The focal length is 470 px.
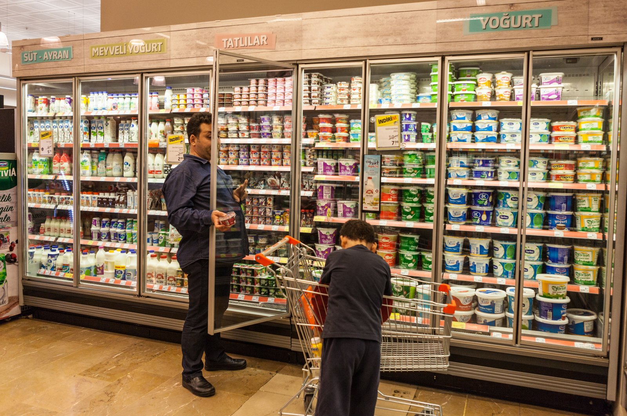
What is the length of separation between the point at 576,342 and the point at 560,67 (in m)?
2.00

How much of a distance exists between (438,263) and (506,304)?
704 mm

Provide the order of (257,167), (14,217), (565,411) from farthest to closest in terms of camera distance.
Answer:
(14,217)
(257,167)
(565,411)

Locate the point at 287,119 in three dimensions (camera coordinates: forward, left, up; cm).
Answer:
(391, 21, 74)

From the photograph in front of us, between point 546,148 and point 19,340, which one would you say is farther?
point 19,340

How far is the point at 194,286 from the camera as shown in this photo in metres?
3.43

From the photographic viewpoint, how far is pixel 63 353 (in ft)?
13.2

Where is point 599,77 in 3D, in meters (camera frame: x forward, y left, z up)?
(3.44, -2.10, 0.96)

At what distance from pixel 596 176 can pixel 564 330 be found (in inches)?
44.8

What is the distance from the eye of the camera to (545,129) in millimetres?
3377

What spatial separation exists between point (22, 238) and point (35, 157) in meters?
0.88

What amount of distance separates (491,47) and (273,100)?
1.74 metres

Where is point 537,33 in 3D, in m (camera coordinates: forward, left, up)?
(3.18, -1.53, 1.18)

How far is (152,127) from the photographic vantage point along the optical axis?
4617 mm

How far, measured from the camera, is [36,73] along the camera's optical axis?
4.82 m

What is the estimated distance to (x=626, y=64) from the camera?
10.0 feet

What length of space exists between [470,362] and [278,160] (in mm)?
2192

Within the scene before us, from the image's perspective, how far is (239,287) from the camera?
4059mm

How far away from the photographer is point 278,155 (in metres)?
4.01

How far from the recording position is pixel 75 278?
4.68 metres

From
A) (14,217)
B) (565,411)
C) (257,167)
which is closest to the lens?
(565,411)

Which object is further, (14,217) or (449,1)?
(14,217)

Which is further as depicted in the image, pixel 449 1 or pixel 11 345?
pixel 11 345
